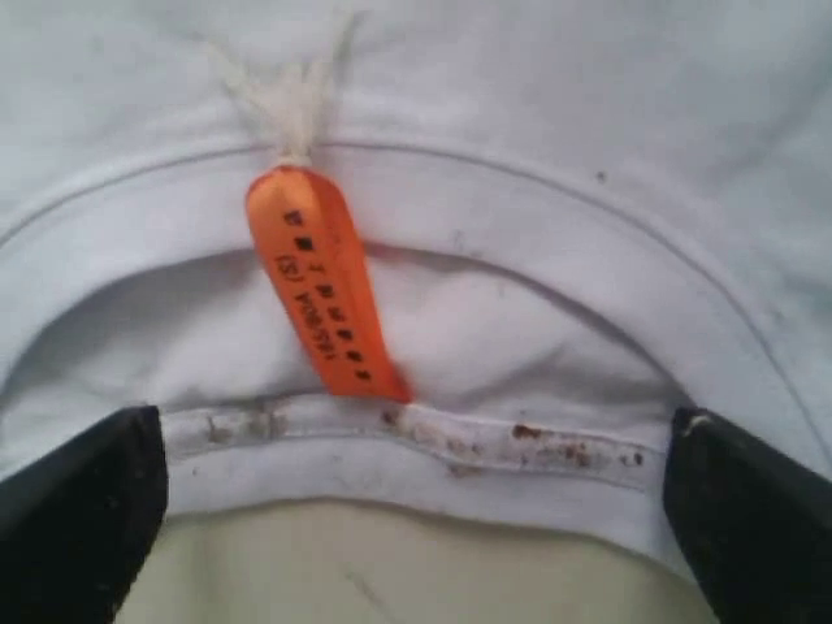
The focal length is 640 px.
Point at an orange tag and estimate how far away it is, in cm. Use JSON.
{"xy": [310, 250], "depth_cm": 11.2}
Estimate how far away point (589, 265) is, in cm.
12.1
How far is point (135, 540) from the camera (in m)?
0.108
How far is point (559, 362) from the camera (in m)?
0.126
